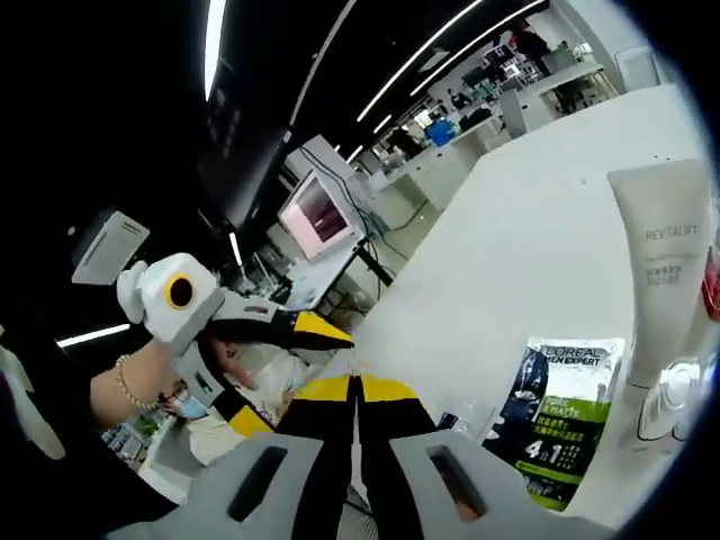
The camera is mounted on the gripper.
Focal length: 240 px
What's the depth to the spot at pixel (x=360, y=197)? 3.887 meters
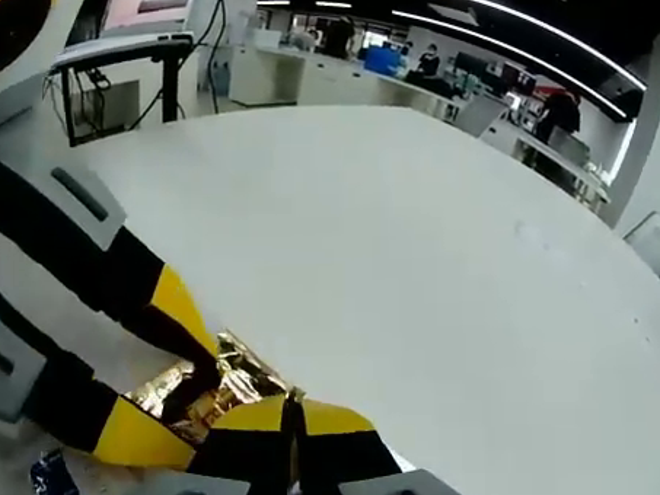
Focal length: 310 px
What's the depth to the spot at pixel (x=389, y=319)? 0.173 meters
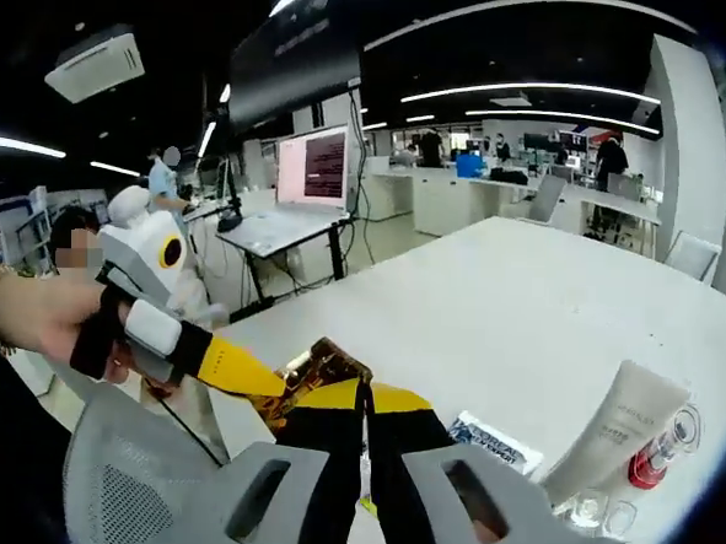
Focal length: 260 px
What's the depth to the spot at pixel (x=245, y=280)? 1.702 meters
